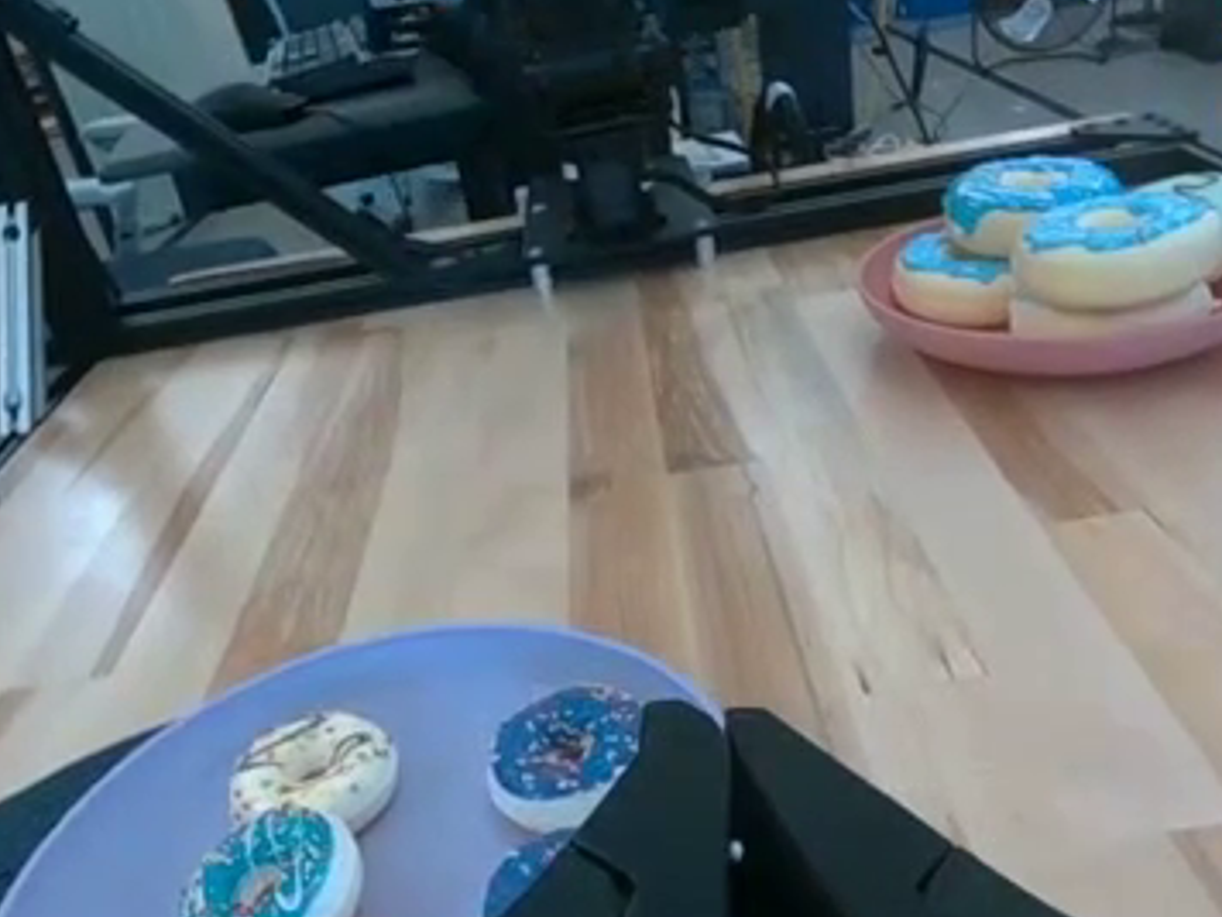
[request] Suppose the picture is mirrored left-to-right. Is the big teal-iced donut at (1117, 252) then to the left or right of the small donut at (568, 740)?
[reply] left
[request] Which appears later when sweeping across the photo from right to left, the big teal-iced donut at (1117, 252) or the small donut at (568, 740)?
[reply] the small donut
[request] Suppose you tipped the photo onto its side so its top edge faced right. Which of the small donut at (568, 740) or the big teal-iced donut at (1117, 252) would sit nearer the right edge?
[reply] the big teal-iced donut
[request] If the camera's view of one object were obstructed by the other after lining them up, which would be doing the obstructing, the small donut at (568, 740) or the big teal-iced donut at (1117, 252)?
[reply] the small donut
